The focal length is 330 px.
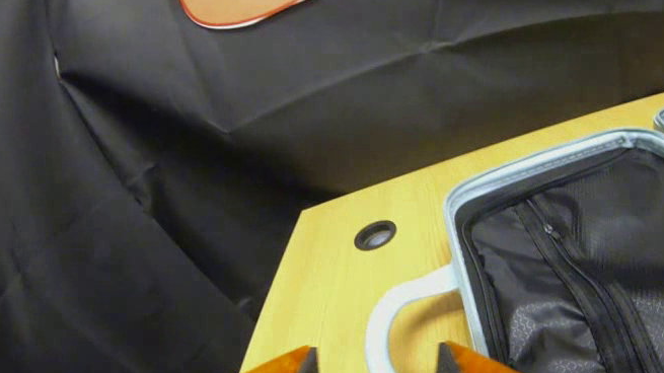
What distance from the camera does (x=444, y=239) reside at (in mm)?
288

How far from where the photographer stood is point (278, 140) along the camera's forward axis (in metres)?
0.462

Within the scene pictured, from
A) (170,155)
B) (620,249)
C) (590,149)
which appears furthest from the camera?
(170,155)

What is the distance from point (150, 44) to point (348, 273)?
0.487 m

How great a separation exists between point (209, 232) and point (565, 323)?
535 mm

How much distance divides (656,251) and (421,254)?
0.205 meters

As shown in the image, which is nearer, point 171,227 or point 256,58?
point 256,58

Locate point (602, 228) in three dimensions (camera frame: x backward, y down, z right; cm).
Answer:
(-16.4, 3.0, 18.7)

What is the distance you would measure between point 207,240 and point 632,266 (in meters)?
0.582

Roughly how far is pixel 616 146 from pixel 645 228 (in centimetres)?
10.3

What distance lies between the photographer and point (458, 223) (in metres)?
0.227

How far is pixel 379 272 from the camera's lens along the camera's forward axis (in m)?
0.287

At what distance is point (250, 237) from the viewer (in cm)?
54.1

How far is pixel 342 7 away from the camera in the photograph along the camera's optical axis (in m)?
0.368

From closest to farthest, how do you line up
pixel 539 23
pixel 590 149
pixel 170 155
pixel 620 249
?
pixel 620 249 < pixel 590 149 < pixel 539 23 < pixel 170 155

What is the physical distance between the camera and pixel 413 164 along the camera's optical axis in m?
0.452

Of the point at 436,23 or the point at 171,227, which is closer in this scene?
the point at 436,23

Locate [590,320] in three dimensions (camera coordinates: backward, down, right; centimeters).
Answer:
(-11.7, 8.2, 13.8)

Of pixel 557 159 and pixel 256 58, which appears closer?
pixel 557 159

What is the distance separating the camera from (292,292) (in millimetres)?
315

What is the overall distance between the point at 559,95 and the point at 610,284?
1.176 ft

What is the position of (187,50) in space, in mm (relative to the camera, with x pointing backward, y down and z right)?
(-417, -237, -229)

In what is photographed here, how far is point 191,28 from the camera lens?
1.330 ft
